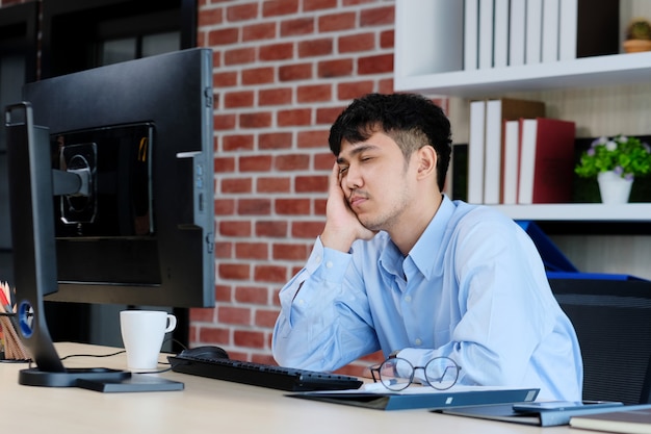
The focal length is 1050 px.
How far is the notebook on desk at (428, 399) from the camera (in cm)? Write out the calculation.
Edge pixels: (297, 397), (539, 389)
True size ≈ 31.6 cm
Apparent size = √((539 − 297)² + (397 − 389)²) = 242 px
Distance = focal length × true size / apparent size = 1050 × 31.6 / 242 = 137.1 cm
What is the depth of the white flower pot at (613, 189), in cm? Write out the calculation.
Edge pixels: (597, 180), (633, 180)
True size ≈ 8.6 cm
Apparent size = 633 − 597 = 36 px
Distance = focal length × true size / apparent size = 1050 × 8.6 / 36 = 250.8 cm
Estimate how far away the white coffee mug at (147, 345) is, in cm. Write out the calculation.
Edge pixels: (147, 310), (147, 372)
True size ≈ 10.4 cm
Apparent size = 372 − 310 = 62 px
Distance = focal length × true size / apparent size = 1050 × 10.4 / 62 = 176.1 cm
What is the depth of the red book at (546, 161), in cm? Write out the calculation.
Edge pixels: (548, 118), (545, 203)
True size ≈ 21.0 cm
Apparent size = √((548 − 545)² + (203 − 118)²) = 85 px
Distance = focal length × true size / apparent size = 1050 × 21.0 / 85 = 259.4 cm
